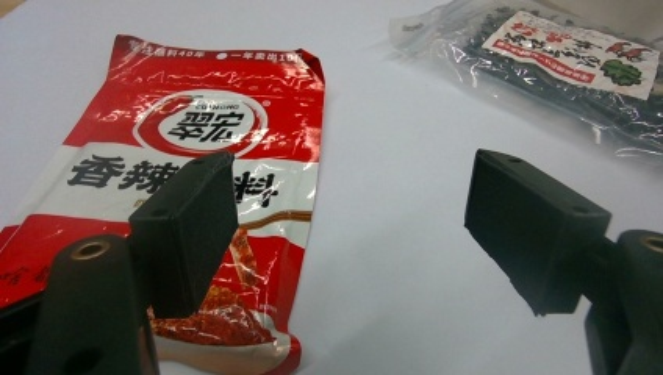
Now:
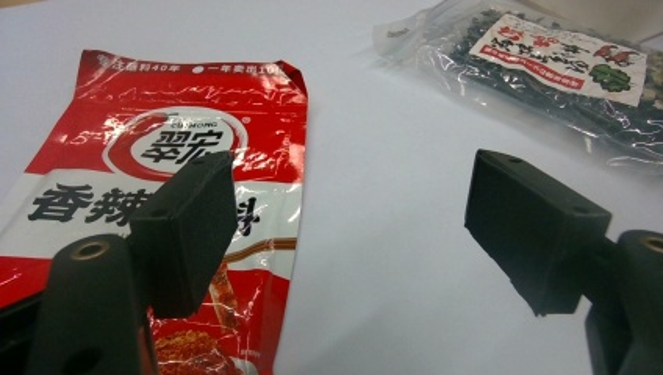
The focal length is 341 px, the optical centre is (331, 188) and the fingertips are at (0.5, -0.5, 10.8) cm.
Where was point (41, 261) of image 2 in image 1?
[80, 220]
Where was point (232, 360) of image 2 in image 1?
[251, 312]
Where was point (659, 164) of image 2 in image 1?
out of view
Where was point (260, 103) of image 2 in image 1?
[279, 89]
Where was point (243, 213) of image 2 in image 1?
[262, 187]
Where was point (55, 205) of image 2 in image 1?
[91, 173]
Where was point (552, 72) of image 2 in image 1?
[563, 66]
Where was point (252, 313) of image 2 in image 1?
[270, 273]
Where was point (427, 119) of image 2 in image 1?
[439, 108]
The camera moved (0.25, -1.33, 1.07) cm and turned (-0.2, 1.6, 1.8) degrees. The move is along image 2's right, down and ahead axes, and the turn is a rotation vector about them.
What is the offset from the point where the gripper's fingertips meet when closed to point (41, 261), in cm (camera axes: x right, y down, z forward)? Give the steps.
Same point in image 1: (80, 220)
Lens distortion: small
With the camera's turn undone = (80, 220) rotated by (0.2, -1.6, -1.8) degrees = (66, 228)
Shift in y = 228 - 261 = -33 px
Pixels from centre = 228 - 188 = 40 px
Depth = (focal length * move down - pixels from centre * move ahead) / shift = (341 * (-1.33) - 40 * 1.07) / (-33) = (-453.53 - 42.8) / (-33) = -496.33 / (-33) = 15.0 cm
Right of the camera: about -12.9 cm
Down from the camera: about 3.3 cm
Offset = (right, down, depth) - fingertips = (-12.9, 3.3, 15.0) - (0.5, -0.5, 10.8) = (-13.4, 3.8, 4.2) cm
If I closed now, would that point be between the fingertips? no
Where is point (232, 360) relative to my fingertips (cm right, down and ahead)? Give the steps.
Same point in image 1: (251, 312)
Lens distortion: small
With the camera's turn undone = (251, 312) rotated by (0.2, -1.6, -1.8) degrees = (245, 314)
Shift in y = 314 - 360 = -46 px
Pixels from centre = 314 - 188 = 126 px
Depth = (focal length * move down - pixels from centre * move ahead) / shift = (341 * (-1.33) - 126 * 1.07) / (-46) = (-453.53 - 134.82) / (-46) = -588.35 / (-46) = 12.8 cm
Right of the camera = (x - centre x) * depth / focal length = (232 - 331) * 12.8 / 341 = -3.7 cm
Down from the camera = (y - centre y) * depth / focal length = (360 - 188) * 12.8 / 341 = 6.5 cm
Offset = (right, down, depth) - fingertips = (-3.7, 6.5, 12.8) - (0.5, -0.5, 10.8) = (-4.2, 7.0, 2.0) cm
If I closed now, would that point be between the fingertips? no
